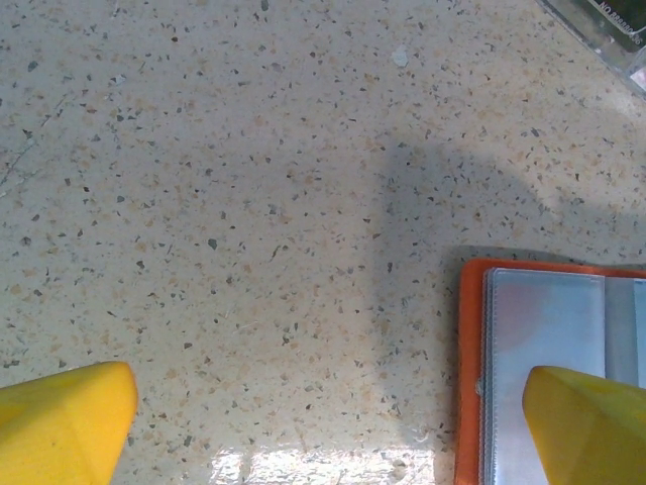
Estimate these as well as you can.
### 120 millimetres: is the spot at (298, 43) farther than that from the camera?
a) No
b) Yes
b

### the depth at the spot at (294, 59)?
a) 169 millimetres
b) 262 millimetres
a

### What distance is the spot at (280, 215) from the camera at?
a) 77 millimetres
b) 161 millimetres
b

### Based on this photo, what's the distance between the spot at (492, 315) and the spot at (615, 143)?
a) 34 millimetres
b) 62 millimetres
c) 211 millimetres
d) 115 millimetres
d

### distance from camera to the spot at (617, 446)?
a) 65 millimetres
b) 119 millimetres
c) 216 millimetres
d) 36 millimetres
a

### Compute the depth of the spot at (492, 315) in camera coordinates.
a) 643 millimetres
b) 318 millimetres
c) 78 millimetres
d) 157 millimetres
d

### depth from camera for the spot at (615, 143)
a) 1568 millimetres
b) 779 millimetres
c) 192 millimetres
d) 387 millimetres
c

### Say the depth of the spot at (378, 444).
a) 158 millimetres
b) 83 millimetres
c) 300 millimetres
a

